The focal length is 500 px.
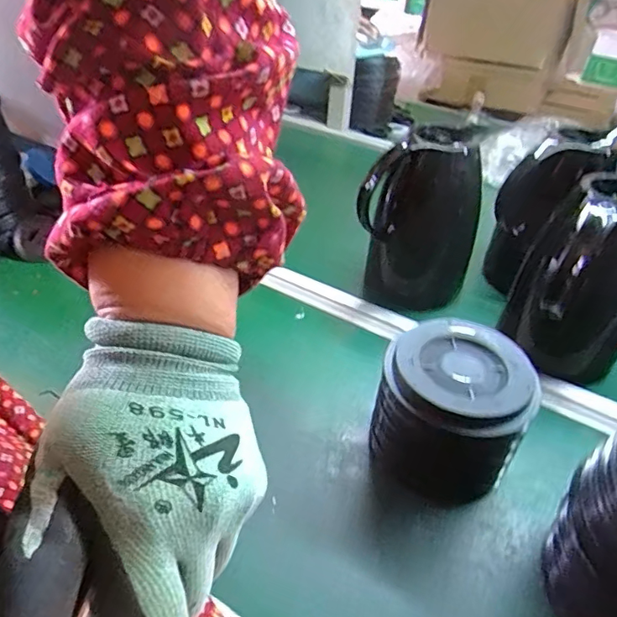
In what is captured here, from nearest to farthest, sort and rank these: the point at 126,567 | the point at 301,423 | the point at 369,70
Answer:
the point at 126,567
the point at 301,423
the point at 369,70

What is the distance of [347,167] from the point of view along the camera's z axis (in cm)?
87.8

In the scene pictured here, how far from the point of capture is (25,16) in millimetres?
201

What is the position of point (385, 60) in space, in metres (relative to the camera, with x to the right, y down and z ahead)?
(0.174, -0.558, 1.128)

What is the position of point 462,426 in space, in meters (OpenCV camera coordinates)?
(0.111, 0.085, 0.359)

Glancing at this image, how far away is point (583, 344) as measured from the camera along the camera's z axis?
54.7 centimetres

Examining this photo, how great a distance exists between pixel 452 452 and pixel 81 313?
0.44m

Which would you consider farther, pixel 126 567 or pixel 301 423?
pixel 301 423

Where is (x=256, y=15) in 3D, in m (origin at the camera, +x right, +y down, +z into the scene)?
(-0.022, -0.126, 0.215)

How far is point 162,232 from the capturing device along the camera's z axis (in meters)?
0.20

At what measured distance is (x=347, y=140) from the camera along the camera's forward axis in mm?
1084

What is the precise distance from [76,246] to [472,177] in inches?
20.33

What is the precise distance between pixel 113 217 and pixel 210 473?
10.1 cm

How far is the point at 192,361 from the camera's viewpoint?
0.686 ft

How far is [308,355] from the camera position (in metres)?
0.57

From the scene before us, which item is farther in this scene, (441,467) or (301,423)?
(301,423)

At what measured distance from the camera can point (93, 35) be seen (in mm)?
188

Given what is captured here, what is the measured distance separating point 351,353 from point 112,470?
1.356 ft

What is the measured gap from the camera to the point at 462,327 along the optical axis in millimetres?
437

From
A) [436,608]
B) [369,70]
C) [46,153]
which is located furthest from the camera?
[369,70]

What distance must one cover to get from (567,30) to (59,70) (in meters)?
2.04

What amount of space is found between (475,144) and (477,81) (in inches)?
55.10

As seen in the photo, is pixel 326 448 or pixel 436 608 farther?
pixel 326 448
